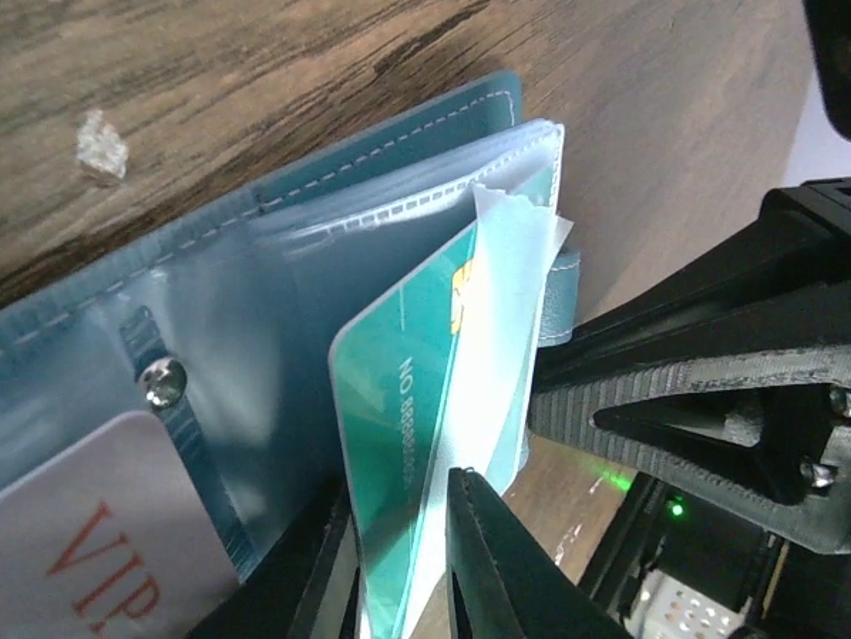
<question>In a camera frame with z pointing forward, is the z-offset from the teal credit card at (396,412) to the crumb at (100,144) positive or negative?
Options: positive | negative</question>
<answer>negative</answer>
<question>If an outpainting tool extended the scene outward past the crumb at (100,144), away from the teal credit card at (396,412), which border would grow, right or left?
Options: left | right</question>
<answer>left</answer>
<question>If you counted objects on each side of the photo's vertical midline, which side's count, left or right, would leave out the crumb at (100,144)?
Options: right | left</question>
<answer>right</answer>
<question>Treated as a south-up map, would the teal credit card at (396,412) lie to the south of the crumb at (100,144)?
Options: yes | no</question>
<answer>no</answer>
